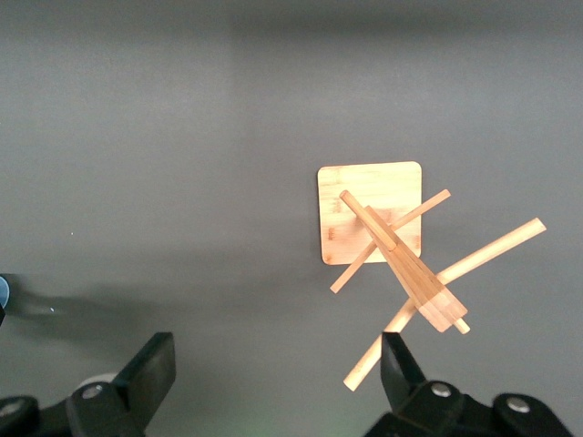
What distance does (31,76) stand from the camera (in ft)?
1.808

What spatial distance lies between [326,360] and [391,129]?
413mm

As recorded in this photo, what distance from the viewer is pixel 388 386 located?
5.31 inches

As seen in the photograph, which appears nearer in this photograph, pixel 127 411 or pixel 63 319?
pixel 127 411

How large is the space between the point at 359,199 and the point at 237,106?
240 millimetres

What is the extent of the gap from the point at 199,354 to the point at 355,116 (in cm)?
49.5

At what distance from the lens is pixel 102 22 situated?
531 mm

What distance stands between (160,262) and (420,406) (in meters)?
0.572

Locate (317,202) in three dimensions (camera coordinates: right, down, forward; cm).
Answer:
(3.8, -2.8, 57.3)

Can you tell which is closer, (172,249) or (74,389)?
(172,249)

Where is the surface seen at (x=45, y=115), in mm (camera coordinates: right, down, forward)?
(-401, -169, 562)

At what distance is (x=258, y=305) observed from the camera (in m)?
0.613

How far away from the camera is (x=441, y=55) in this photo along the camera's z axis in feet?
1.715

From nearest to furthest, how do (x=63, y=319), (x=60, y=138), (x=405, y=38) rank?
(x=405, y=38) → (x=60, y=138) → (x=63, y=319)

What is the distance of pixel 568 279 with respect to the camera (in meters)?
0.585

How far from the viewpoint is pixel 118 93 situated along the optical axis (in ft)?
1.807

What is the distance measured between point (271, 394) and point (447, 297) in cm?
51.3

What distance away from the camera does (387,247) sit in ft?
1.132

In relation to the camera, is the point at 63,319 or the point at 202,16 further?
the point at 63,319

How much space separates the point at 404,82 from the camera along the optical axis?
0.532 m

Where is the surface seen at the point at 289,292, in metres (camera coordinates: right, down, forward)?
(-0.008, 0.125, 0.607)

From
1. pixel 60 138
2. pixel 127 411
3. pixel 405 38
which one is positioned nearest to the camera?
pixel 127 411

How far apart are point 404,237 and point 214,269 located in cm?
32.2
